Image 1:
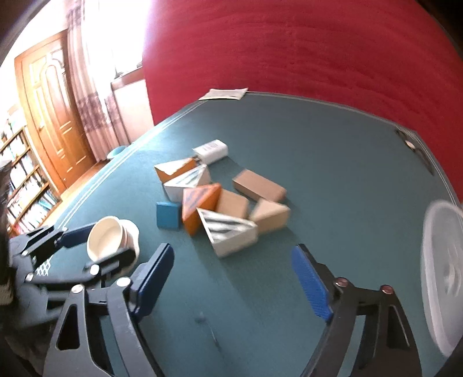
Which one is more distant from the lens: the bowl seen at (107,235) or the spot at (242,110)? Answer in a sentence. The spot at (242,110) is the farther one.
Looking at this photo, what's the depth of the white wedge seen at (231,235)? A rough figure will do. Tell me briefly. About 14 centimetres.
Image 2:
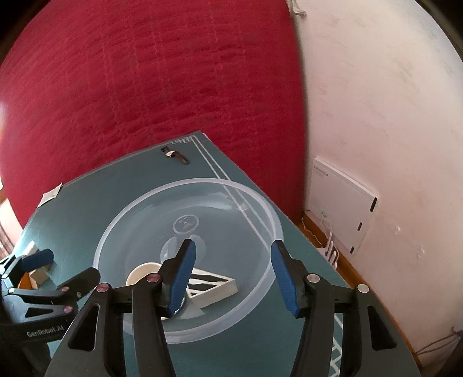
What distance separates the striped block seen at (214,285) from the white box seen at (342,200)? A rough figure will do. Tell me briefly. approx 74 centimetres
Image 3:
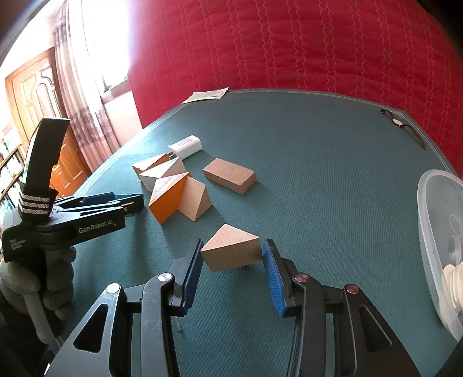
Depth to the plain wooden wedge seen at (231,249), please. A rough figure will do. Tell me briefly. About 11 centimetres.
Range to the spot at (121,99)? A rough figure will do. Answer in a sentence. It's 124 centimetres away.
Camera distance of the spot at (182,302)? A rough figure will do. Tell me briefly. 6 centimetres.
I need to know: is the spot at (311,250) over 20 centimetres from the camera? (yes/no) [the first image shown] no
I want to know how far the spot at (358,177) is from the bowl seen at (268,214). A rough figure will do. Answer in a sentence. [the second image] My estimate is 60 centimetres.
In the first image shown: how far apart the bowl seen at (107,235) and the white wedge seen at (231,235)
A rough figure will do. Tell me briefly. Best guess: 13 centimetres.
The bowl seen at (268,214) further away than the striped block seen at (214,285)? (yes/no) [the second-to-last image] yes
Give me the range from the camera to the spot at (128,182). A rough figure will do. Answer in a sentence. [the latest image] The camera is 25 centimetres from the spot at (128,182).
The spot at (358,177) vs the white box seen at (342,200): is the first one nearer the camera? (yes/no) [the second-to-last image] yes
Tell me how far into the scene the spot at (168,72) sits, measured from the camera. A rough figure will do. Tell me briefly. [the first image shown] 63 centimetres.
